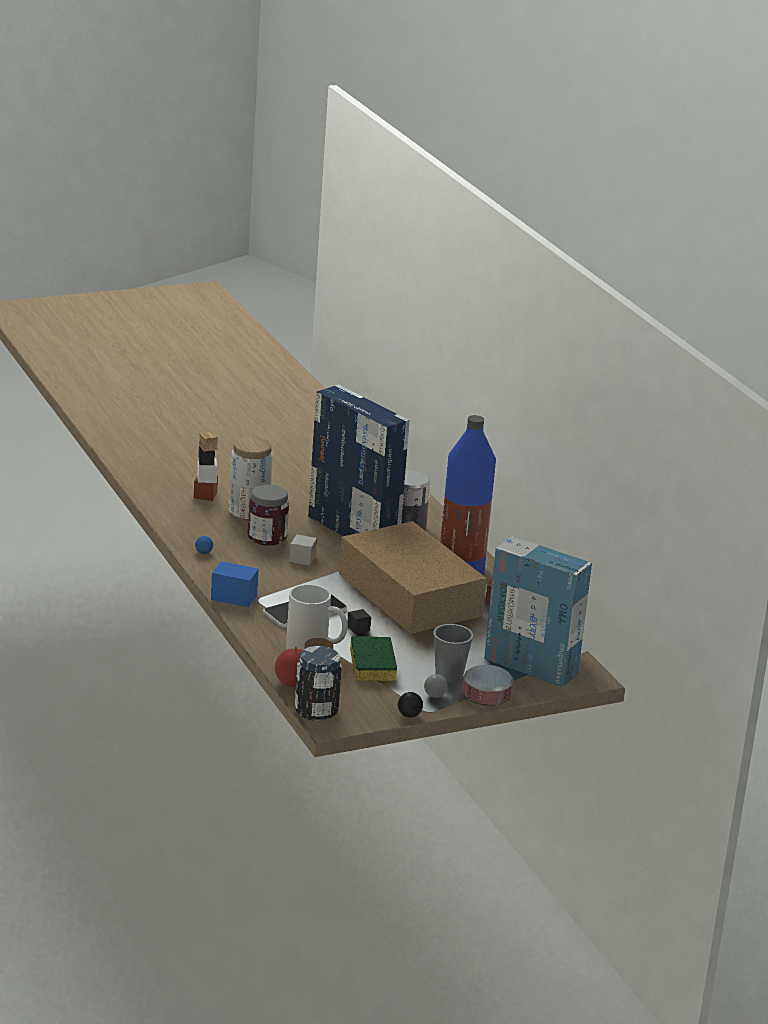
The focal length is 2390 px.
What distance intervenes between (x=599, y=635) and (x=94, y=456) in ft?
3.53

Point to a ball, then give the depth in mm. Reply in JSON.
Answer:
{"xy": [204, 544], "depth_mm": 4447}

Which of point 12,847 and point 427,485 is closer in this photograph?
point 427,485

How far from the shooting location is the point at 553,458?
4.84 meters

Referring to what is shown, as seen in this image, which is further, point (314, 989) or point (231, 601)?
point (314, 989)

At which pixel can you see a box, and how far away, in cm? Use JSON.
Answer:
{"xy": [412, 577], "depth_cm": 427.4}

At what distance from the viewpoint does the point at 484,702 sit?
4.04 metres

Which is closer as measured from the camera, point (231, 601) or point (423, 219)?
point (231, 601)

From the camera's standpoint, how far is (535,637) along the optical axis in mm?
4114

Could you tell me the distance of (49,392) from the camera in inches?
199.81

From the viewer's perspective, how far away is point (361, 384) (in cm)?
567.9

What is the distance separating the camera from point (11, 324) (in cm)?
539.2

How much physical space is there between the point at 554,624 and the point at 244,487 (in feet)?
2.55

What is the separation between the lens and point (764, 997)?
4.83 meters

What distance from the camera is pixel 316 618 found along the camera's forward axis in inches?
162.15

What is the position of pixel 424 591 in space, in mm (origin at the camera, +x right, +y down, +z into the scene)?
(72, 141, 4230)

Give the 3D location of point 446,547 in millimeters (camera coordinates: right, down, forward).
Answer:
(115, 65, 4388)

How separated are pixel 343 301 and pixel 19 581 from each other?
3.838 ft

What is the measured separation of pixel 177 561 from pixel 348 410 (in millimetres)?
424
